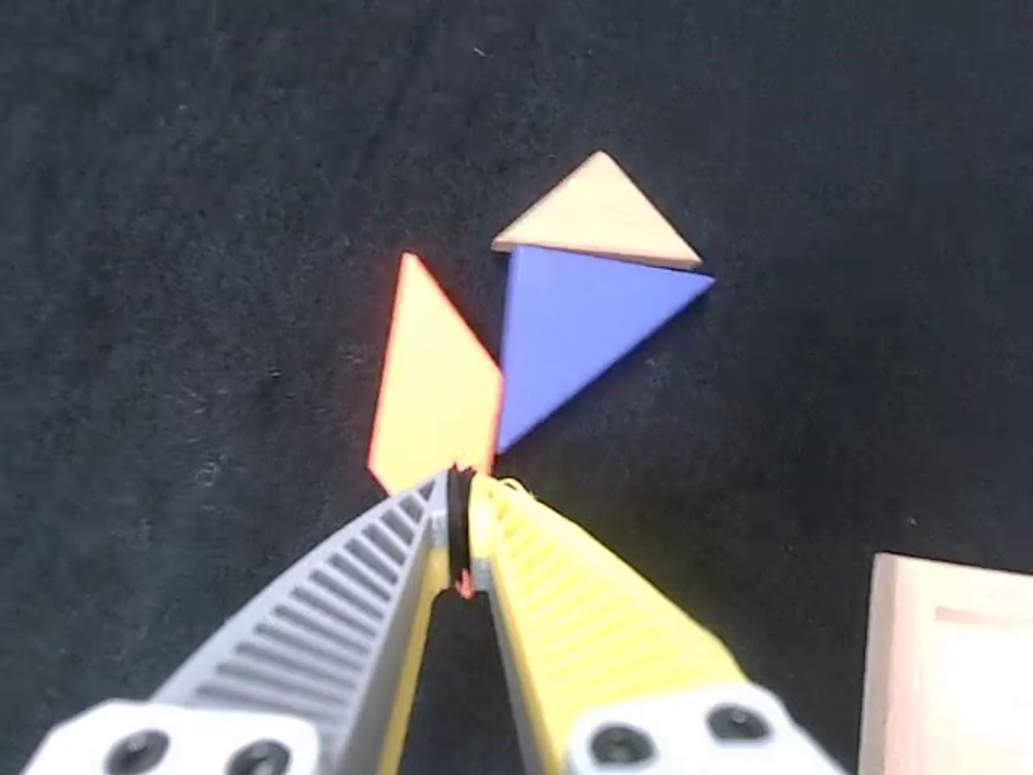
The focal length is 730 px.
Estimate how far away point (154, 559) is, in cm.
15.2
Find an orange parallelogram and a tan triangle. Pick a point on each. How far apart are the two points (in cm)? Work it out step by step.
Orange parallelogram: at (433, 380), depth: about 16.0 cm
Tan triangle: at (598, 218), depth: about 17.0 cm
Difference in the image plane: about 5.3 cm
Depth difference = 17.0 - 16.0 = 1.0 cm
Distance = sqrt(difference in the image plane^2 + depth difference^2) = sqrt(5.3^2 + 1.0^2) = 5.4 cm
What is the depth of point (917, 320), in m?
0.19
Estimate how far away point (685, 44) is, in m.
0.19
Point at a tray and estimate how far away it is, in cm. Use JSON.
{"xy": [953, 662], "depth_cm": 17.3}
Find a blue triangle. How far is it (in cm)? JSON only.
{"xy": [573, 331], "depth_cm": 16.6}
